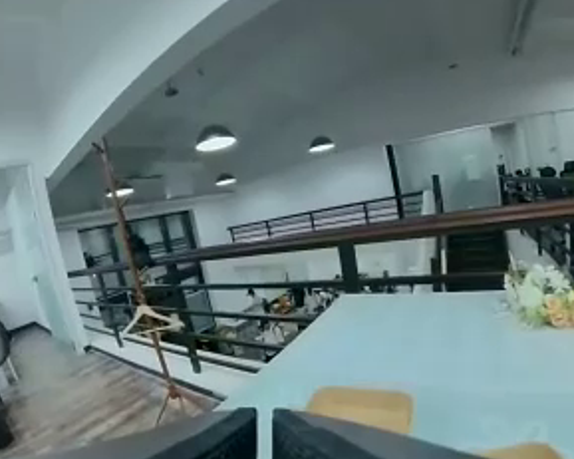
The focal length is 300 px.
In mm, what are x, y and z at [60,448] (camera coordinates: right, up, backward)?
(-1406, -1345, -1288)

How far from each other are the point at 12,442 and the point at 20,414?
455 millimetres

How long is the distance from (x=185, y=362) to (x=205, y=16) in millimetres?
2323

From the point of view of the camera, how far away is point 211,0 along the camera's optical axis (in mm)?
1303

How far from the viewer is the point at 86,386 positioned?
82.01 inches

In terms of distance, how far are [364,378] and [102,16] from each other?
2809 millimetres

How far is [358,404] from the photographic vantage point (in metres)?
0.462

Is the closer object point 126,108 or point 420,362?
point 420,362

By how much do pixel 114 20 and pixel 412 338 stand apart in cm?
259.3

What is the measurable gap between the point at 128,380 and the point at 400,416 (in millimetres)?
2475

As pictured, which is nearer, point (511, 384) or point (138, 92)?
point (511, 384)

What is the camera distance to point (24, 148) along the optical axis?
2705 mm

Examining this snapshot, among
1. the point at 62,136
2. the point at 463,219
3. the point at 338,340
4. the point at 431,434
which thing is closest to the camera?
the point at 431,434

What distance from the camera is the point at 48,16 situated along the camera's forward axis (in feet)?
7.075

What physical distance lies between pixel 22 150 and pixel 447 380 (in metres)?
4.132

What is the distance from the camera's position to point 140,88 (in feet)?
6.031

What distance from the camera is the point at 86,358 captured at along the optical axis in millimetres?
2728

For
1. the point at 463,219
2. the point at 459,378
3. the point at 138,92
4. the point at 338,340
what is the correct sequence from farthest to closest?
the point at 138,92 > the point at 463,219 > the point at 338,340 > the point at 459,378

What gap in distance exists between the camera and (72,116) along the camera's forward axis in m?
2.336

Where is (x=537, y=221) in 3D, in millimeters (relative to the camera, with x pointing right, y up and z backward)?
(795, 42, -820)

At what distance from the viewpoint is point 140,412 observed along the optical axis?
1.659m

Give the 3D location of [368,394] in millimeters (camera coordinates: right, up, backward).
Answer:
(143, -277, -461)

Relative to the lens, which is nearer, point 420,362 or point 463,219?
point 420,362
